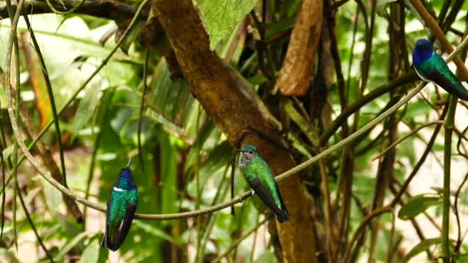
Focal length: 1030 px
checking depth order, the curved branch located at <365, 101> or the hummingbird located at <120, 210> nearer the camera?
hummingbird

